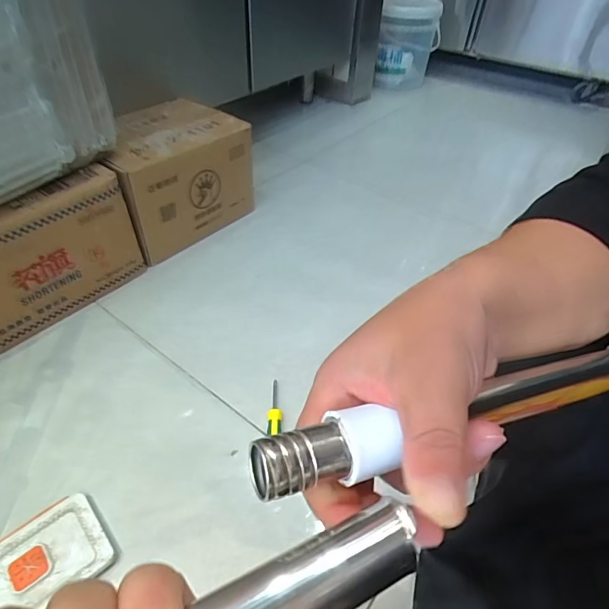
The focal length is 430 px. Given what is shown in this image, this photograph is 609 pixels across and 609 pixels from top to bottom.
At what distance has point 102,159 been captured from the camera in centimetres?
81.4

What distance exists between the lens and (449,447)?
137mm

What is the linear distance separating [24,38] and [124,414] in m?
0.567

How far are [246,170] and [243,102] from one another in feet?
1.433

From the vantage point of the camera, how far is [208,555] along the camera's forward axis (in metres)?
0.558

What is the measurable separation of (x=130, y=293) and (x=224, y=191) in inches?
12.99

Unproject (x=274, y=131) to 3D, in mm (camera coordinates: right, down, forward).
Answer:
(-103, -587, 1458)

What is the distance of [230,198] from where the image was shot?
105.3cm

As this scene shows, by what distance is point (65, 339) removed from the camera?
0.792m

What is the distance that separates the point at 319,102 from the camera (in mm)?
1690

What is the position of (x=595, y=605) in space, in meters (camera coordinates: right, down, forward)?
(0.187, 0.193, 0.276)

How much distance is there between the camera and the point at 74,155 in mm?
733

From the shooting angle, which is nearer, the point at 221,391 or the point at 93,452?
the point at 93,452

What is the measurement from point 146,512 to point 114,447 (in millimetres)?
118

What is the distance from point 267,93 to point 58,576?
1.365 meters

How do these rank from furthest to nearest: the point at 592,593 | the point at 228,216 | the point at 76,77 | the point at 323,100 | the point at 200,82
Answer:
1. the point at 323,100
2. the point at 200,82
3. the point at 228,216
4. the point at 76,77
5. the point at 592,593

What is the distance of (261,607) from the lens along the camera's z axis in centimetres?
11.4

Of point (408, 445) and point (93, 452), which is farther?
point (93, 452)

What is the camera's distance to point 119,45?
47.27 inches

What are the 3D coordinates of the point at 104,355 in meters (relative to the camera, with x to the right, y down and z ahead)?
(-0.356, 0.091, 0.768)

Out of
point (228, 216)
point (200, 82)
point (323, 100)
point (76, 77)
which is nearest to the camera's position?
point (76, 77)

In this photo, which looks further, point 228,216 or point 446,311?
point 228,216

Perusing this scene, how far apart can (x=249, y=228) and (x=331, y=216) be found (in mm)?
238
